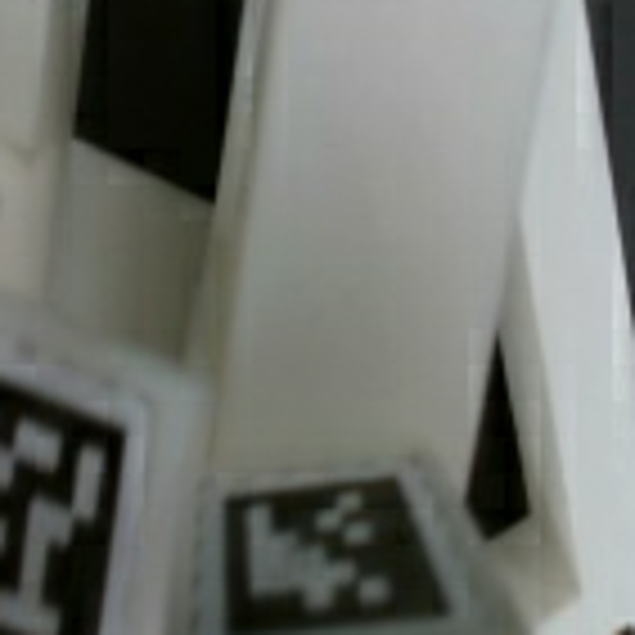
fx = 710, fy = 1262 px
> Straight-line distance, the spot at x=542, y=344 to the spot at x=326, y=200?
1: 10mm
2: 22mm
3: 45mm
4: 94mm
4
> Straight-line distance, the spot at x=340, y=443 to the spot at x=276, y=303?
13mm
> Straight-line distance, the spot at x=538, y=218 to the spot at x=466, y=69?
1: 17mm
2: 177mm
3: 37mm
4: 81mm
4
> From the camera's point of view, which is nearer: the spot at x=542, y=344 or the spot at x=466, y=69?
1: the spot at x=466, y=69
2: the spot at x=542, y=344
1
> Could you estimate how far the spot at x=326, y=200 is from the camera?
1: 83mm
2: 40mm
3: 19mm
1
